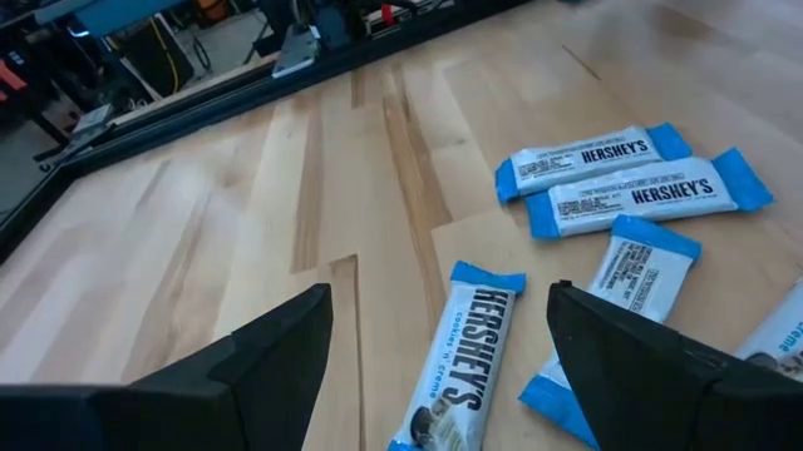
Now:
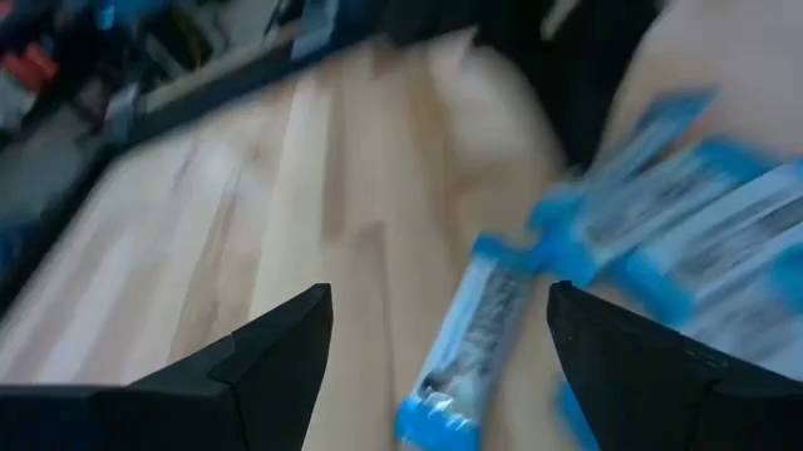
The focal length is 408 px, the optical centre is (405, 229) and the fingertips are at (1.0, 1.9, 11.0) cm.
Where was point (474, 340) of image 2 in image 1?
[461, 374]
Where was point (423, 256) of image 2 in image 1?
[400, 291]
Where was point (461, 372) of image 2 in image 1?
[449, 410]
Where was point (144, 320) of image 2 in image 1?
[93, 350]
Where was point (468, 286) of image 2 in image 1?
[450, 316]
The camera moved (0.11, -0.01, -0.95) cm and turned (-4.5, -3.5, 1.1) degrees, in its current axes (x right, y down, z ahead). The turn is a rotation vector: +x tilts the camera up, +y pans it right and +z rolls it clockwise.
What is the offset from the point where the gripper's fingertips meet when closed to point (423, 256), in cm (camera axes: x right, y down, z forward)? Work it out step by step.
Match in image 1: (400, 291)
Lens distortion: small
Without the rotation = (400, 291) rotated by (4.5, 3.5, -1.1) degrees = (426, 258)
Parallax in x = 426 - 423 = 3 px, too small to triangulate
Estimated depth ≈ 21.6 cm
Right of the camera = (x - centre x) · depth / focal length = (423 - 405) · 21.6 / 408 = 1.0 cm
Down from the camera = (y - centre y) · depth / focal length = (256 - 229) · 21.6 / 408 = 1.4 cm
Offset = (right, down, depth) - fingertips = (1.0, 1.4, 21.6) - (1.0, 1.9, 11.0) = (0.0, -0.5, 10.6) cm
Would the fingertips close on that exact spot? no
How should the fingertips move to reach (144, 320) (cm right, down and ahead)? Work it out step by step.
Match in image 1: (93, 350)
Lens distortion: small
Without the rotation = (93, 350) rotated by (4.5, 3.5, -1.1) degrees = (138, 317)
Parallax in x = 138 - 144 = -6 px, too small to triangulate
Estimated depth ≈ 27.4 cm
Right of the camera ≈ -17.7 cm
Down from the camera ≈ 6.1 cm
Offset = (right, down, depth) - fingertips = (-17.7, 6.1, 27.4) - (1.0, 1.9, 11.0) = (-18.7, 4.2, 16.4) cm
Would the fingertips close on that exact spot? no
